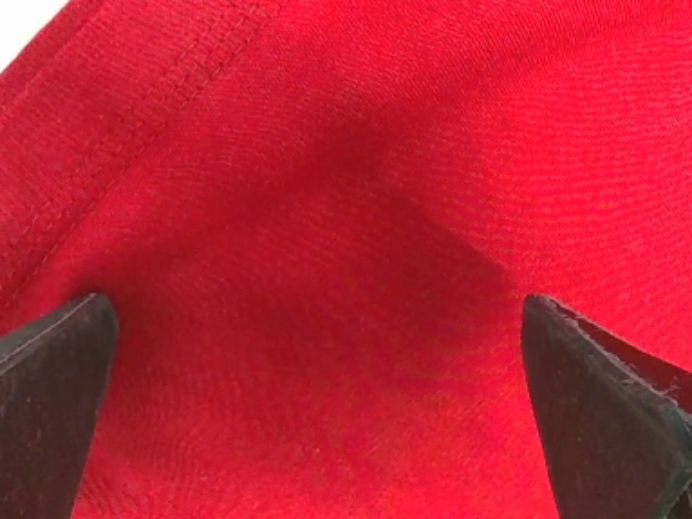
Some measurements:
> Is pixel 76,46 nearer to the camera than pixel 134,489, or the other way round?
pixel 76,46
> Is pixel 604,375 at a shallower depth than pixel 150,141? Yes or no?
Yes
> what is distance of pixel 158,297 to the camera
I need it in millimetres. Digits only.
151
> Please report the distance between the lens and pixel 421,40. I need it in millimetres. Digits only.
136
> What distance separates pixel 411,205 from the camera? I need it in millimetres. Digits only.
152
